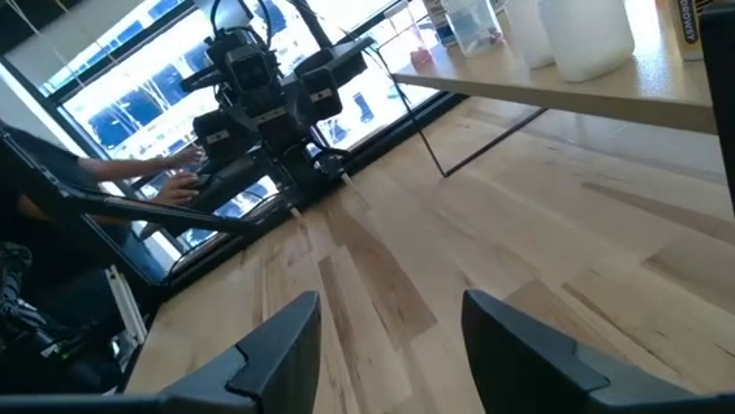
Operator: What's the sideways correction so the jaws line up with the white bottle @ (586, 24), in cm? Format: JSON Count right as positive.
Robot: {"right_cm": 9.4}
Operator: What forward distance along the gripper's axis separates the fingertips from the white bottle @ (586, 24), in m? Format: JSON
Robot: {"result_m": 0.117}
